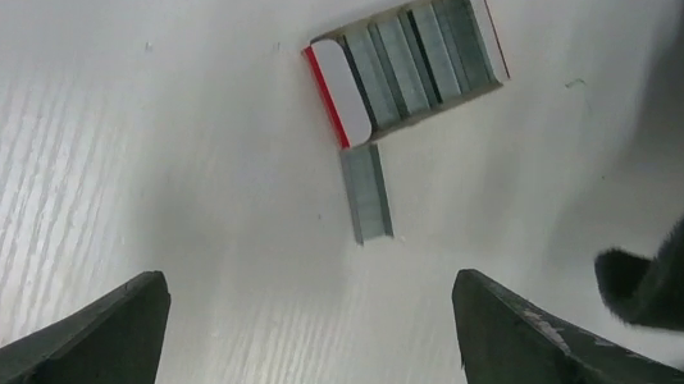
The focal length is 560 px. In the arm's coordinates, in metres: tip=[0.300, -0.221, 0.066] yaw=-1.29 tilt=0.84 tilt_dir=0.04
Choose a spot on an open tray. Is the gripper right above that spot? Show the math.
Open tray: at (338, 99)
Going straight down, the gripper lands at: (273, 256)
Gap right in the image ≈ 0.022 m
Gap up in the image ≈ 0.056 m
Image right, in the arm's axes = (cos(yaw), sin(yaw)) = (cos(-1.29), sin(-1.29)) = (0.277, -0.961)
Image up, in the arm's axes = (-sin(yaw), cos(yaw)) = (0.961, 0.277)
Move = gap right * image right + gap up * image up = 0.022 * (0.277, -0.961) + 0.056 * (0.961, 0.277) = (0.060, -0.006) m
New position = tip + move = (0.300, -0.221) + (0.060, -0.006) = (0.360, -0.227) m
Length of the move = sqrt(0.060^2 + (-0.006)^2) = 0.060 m
Lined up (within 0.02 m)? 0.060 >= 0.02, so no
